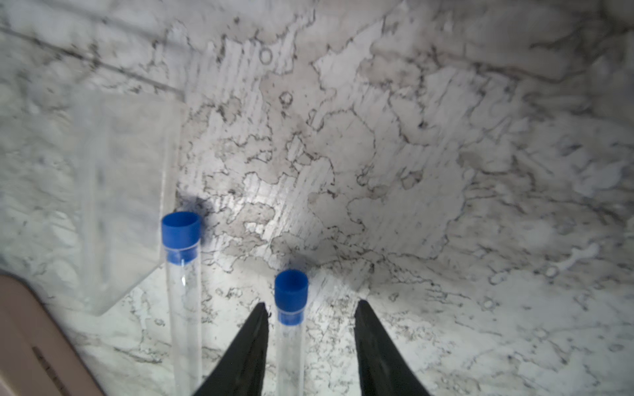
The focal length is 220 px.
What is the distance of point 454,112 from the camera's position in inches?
3.13

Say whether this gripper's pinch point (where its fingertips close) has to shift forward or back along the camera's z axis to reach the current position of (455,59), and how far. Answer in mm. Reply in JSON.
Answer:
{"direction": "back", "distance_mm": 19}

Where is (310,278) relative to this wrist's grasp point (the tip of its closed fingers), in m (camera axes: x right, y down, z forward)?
(0.003, -0.010, 0.013)

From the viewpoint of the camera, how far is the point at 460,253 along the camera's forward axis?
0.094 meters

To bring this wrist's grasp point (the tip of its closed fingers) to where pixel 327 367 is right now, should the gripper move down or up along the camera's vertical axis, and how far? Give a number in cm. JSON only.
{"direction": "down", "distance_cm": 4.2}

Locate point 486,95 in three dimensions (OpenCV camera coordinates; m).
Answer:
(0.062, -0.031, 0.077)

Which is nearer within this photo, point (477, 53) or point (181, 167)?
point (477, 53)

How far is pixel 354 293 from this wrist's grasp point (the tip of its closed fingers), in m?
0.027

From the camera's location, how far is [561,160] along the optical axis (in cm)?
7.9

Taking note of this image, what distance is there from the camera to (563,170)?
80mm

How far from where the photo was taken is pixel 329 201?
0.095 meters

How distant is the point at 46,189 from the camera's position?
0.373ft

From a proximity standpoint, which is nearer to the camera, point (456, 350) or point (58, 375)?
point (456, 350)

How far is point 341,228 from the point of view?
9.8 cm

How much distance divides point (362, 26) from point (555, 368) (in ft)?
0.540

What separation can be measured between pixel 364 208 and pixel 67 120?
13.9cm

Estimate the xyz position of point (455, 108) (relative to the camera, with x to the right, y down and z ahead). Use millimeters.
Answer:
(53, -27, 79)

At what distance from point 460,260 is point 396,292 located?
0.030 m

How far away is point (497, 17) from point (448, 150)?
40 mm

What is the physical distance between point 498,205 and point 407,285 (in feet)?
0.157

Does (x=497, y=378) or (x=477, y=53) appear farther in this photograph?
(x=497, y=378)

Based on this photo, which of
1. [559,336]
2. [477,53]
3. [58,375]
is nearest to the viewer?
[477,53]

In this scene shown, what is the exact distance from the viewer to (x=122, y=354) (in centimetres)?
14.4

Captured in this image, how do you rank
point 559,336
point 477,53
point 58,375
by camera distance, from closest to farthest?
point 477,53, point 559,336, point 58,375

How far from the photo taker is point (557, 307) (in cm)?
9.5

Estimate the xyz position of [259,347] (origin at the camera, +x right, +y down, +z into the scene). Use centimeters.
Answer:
(-1.7, 5.2, 7.8)

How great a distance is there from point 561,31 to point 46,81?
0.646 feet
